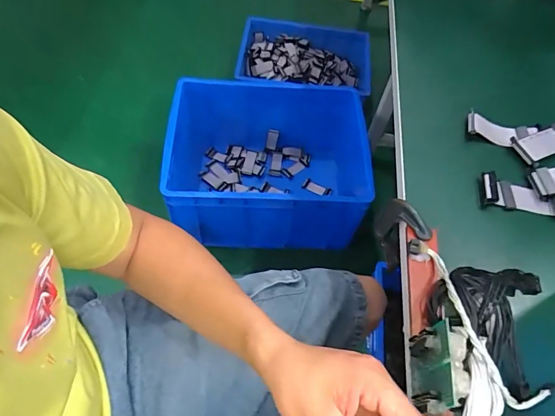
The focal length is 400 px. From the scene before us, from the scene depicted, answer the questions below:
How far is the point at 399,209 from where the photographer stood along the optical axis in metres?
0.44

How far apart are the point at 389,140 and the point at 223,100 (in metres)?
0.59

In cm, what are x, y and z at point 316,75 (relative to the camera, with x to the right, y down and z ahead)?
(15.6, -52.8, 161.4)

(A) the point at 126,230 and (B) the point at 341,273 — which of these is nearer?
(A) the point at 126,230

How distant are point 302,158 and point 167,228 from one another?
103.3 centimetres

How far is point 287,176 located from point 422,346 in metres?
1.12

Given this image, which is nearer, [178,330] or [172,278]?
[172,278]

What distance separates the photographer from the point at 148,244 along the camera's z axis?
448mm

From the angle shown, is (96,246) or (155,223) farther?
(155,223)

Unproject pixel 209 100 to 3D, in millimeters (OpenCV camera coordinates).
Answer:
(-225, -357, 1341)

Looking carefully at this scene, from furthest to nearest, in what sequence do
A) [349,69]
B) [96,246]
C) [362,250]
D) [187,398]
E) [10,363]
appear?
1. [349,69]
2. [362,250]
3. [187,398]
4. [96,246]
5. [10,363]

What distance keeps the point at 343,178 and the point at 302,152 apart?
17.5 cm

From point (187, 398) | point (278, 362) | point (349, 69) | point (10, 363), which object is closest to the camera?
point (10, 363)

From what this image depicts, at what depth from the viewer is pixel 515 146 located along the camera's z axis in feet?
1.65

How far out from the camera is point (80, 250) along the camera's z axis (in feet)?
1.22

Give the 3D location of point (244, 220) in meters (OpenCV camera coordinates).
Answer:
(-0.090, 0.035, 1.105)

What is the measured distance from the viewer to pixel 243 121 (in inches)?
54.60

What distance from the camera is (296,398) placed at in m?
0.30

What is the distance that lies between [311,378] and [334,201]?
2.469ft

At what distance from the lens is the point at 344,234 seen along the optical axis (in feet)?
3.89

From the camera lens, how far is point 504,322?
14.38 inches

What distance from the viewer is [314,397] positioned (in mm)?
297

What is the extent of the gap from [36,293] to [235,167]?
1.13 meters
